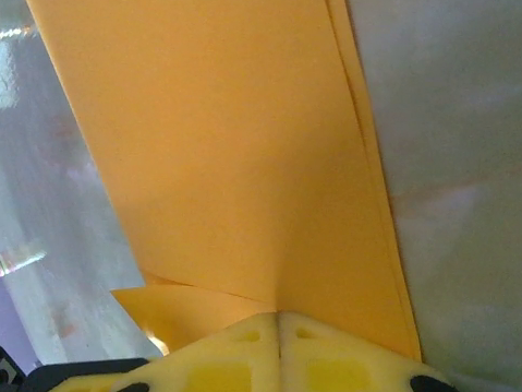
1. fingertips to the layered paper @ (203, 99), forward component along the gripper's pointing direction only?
1.1 centimeters.
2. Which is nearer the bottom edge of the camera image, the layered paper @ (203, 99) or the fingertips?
The fingertips.
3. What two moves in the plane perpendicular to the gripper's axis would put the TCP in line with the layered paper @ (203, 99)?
1.5 centimeters to the left and 4.9 centimeters up.
